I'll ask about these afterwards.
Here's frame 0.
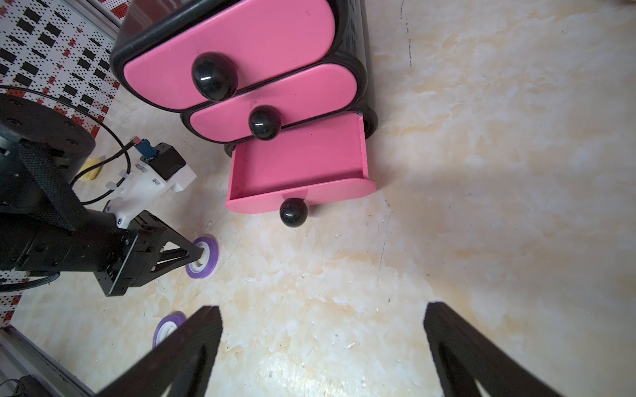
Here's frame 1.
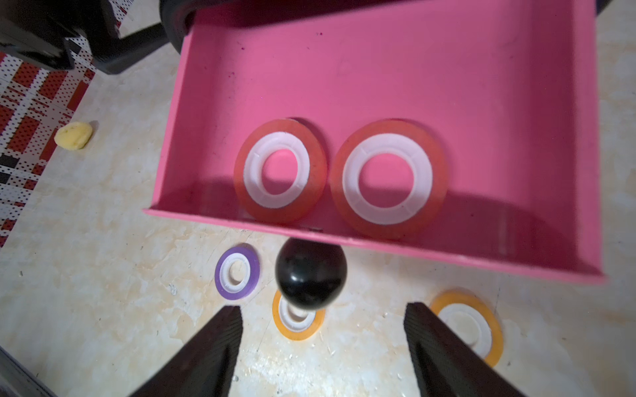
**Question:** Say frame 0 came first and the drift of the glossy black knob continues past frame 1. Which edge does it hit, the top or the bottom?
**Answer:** the bottom

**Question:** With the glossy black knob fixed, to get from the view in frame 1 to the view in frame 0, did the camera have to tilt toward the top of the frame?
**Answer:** no

